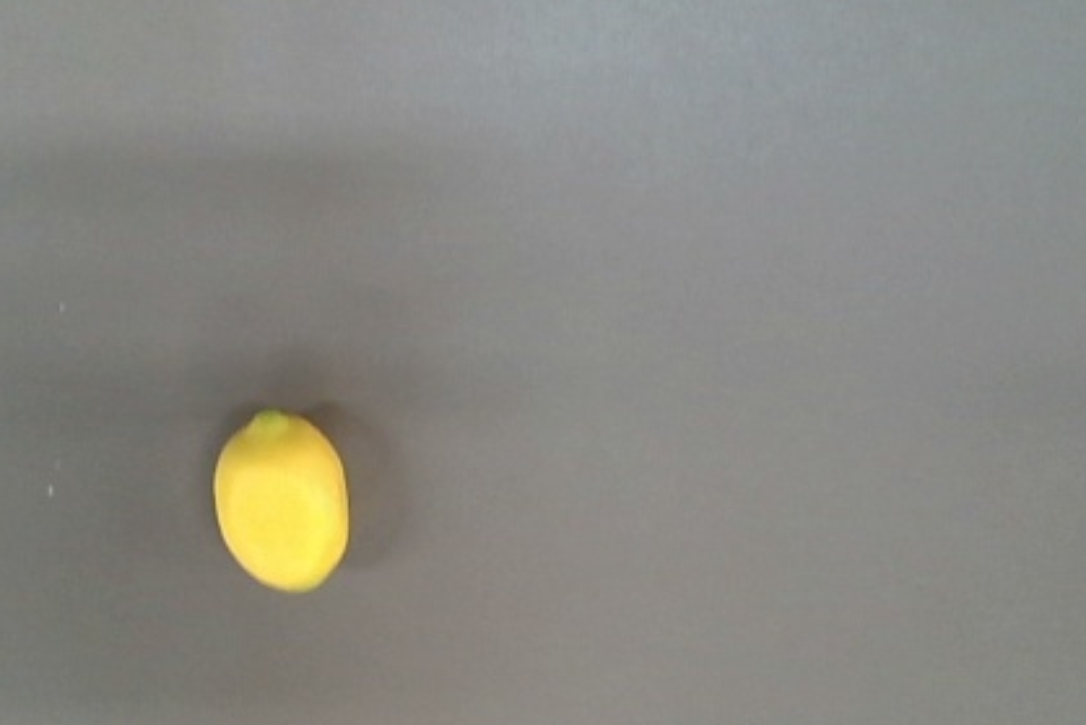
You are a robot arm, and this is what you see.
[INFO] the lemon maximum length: 8 cm
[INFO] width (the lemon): 6 cm
